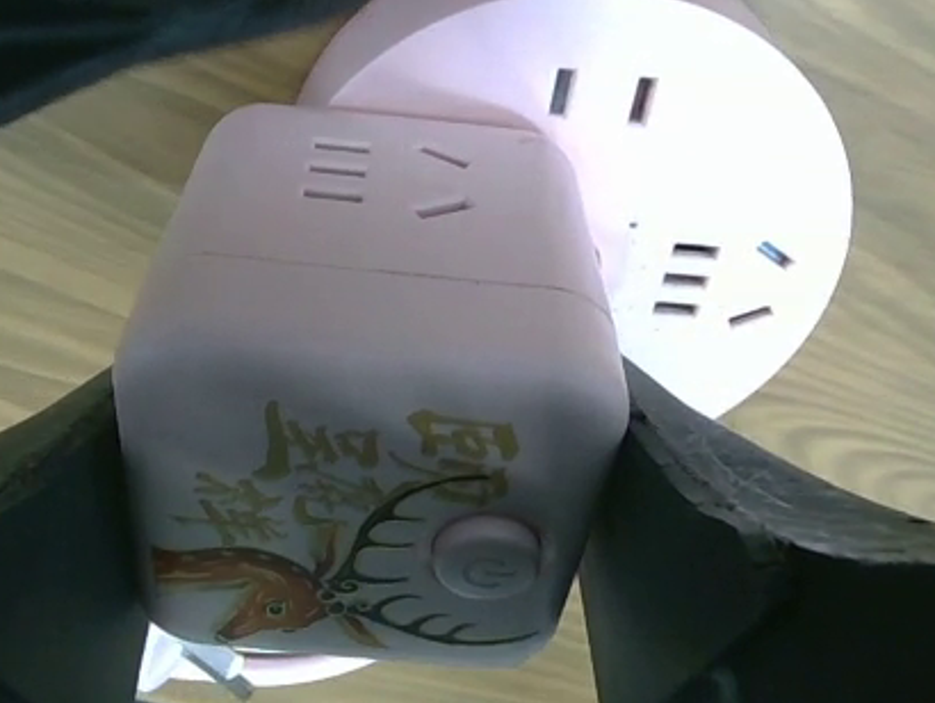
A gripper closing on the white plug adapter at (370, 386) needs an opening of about 2 inches.
